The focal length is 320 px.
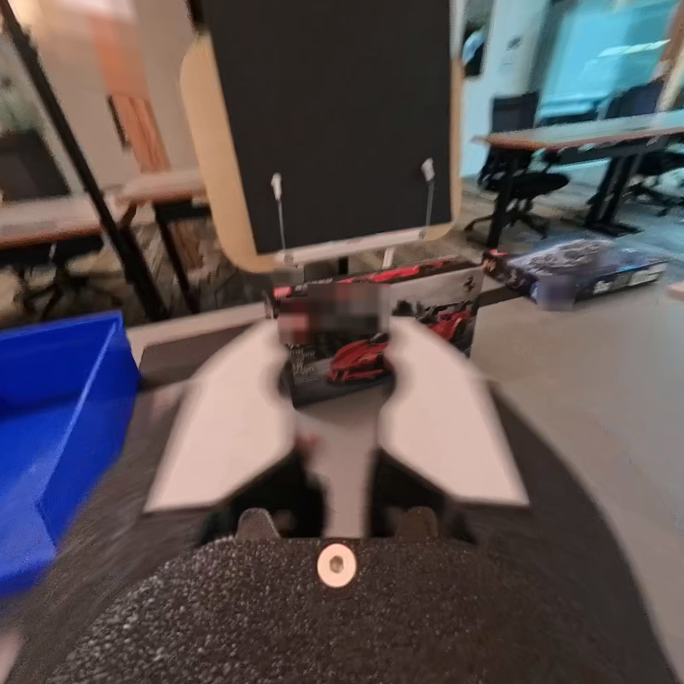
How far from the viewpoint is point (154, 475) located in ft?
0.223

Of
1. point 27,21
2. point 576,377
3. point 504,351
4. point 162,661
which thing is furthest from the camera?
point 27,21

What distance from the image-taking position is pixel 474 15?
3.975 meters

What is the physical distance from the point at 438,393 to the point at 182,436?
0.219 ft

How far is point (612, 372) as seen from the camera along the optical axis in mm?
434

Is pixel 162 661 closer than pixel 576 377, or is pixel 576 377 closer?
pixel 162 661

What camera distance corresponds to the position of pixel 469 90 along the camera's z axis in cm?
442.7

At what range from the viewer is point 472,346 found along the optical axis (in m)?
0.498

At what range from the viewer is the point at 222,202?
37.4 cm

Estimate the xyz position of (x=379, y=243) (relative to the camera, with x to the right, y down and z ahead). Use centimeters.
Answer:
(5.2, -13.3, 43.6)

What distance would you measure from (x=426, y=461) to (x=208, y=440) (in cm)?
5.0

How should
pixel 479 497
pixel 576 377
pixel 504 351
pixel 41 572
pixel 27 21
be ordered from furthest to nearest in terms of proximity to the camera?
pixel 27 21, pixel 504 351, pixel 576 377, pixel 41 572, pixel 479 497

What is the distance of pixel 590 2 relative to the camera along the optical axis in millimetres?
3875

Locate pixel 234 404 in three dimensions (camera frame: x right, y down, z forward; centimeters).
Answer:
(-2.9, 1.7, 8.5)

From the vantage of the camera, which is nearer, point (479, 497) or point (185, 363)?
point (479, 497)

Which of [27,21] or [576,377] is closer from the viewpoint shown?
[576,377]

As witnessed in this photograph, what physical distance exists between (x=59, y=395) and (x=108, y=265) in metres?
2.974

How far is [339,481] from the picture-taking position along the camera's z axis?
1.075 feet

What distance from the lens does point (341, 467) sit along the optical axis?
0.341m

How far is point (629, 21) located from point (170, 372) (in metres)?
6.684

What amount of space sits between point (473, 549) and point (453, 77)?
524 millimetres

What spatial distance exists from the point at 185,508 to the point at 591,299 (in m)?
0.726

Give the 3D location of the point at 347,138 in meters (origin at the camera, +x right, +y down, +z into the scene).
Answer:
(0.008, -0.247, 0.390)
